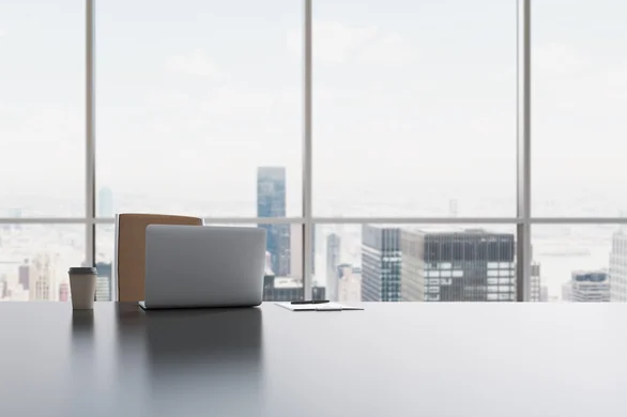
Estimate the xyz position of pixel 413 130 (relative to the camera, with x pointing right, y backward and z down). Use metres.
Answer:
(0.69, -5.00, -0.53)

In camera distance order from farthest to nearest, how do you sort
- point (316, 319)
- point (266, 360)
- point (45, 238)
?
point (45, 238), point (316, 319), point (266, 360)

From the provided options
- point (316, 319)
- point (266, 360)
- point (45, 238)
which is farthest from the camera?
point (45, 238)

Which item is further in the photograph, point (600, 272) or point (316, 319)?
point (600, 272)

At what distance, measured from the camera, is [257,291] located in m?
2.49

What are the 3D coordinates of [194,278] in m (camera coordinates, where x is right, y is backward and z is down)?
(-0.40, -2.42, 0.23)

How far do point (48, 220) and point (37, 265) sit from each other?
323mm

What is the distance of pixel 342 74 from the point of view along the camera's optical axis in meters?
4.97

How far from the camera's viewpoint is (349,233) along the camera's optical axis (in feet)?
16.3

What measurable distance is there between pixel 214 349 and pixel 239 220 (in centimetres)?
332

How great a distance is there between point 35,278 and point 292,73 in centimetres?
222

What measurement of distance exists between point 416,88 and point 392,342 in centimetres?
353

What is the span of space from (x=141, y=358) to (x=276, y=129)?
140 inches

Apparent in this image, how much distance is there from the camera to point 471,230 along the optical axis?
5005 mm

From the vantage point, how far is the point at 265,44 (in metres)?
4.95

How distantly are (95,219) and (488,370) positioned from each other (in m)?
3.87

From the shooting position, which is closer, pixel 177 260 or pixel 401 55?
pixel 177 260

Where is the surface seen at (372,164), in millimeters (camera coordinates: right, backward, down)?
(408, -4985, -305)

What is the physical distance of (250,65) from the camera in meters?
4.94

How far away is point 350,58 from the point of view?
4978 millimetres

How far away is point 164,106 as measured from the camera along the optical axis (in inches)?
192

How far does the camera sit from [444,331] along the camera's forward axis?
1.88m

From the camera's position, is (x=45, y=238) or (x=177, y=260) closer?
(x=177, y=260)
